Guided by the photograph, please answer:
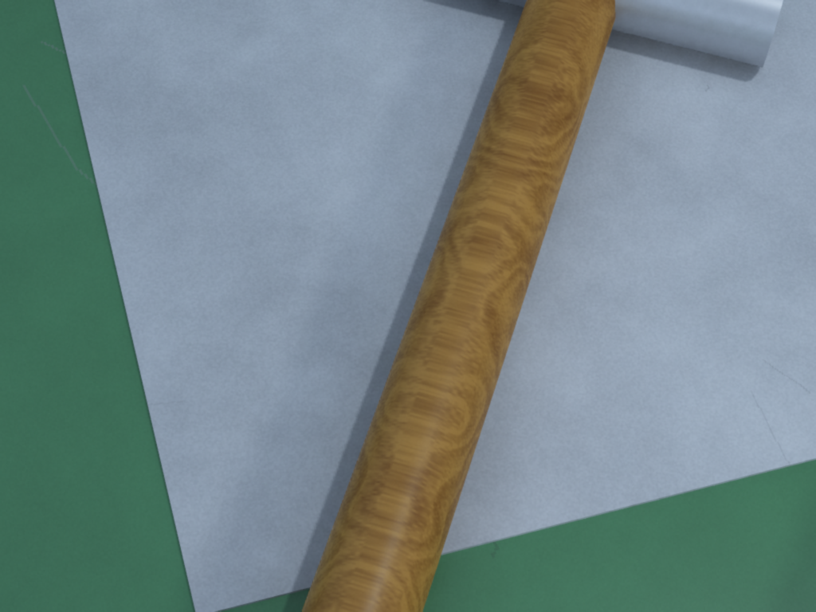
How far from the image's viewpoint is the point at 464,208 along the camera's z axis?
1.310 feet

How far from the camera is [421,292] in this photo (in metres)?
0.391

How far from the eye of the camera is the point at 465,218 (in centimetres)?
39.7

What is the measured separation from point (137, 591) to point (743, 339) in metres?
0.162

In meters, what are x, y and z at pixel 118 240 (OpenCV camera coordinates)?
(-0.075, -0.017, 0.419)

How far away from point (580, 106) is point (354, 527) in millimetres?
136

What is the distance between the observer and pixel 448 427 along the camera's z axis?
14.40 inches

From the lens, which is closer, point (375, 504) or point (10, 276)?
point (375, 504)

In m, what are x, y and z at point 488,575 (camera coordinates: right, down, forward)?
(0.018, 0.062, 0.373)

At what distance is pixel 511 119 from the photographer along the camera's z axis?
0.413m

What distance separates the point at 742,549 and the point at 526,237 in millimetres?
90

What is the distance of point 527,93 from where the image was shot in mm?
417

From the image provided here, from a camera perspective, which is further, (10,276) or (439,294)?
(10,276)

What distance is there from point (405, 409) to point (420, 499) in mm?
22

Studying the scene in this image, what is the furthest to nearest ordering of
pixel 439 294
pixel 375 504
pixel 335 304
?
pixel 335 304
pixel 439 294
pixel 375 504

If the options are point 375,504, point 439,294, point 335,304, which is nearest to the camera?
point 375,504

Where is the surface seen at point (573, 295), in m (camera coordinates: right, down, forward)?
(0.042, -0.003, 0.414)

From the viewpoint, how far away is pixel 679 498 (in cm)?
38.6

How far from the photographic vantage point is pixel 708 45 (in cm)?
44.7

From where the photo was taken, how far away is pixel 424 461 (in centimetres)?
36.0

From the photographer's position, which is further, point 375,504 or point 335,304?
point 335,304

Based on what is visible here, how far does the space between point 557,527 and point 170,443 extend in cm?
9.4
